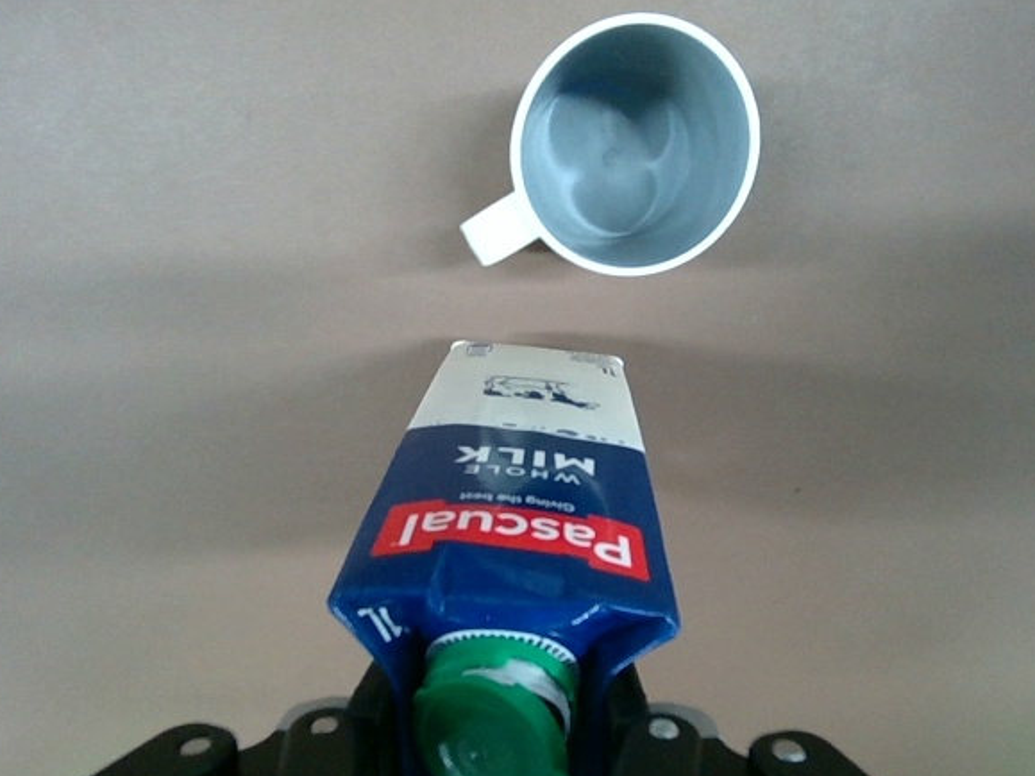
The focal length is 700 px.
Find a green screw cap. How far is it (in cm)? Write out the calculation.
Position in the image: (490, 755)
Endpoints: (415, 742), (569, 736)
Size in the image = sqrt((569 - 415)^2 + (742 - 736)^2) = 154 px
Physical size: about 2.9 cm
Depth = focal length * physical size / size in the image = 700 * 2.9 / 154 = 13.2 cm
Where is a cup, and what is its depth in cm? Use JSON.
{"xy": [635, 145], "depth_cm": 31.6}
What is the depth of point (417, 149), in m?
0.319
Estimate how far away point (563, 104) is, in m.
0.309
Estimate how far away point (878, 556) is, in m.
0.396
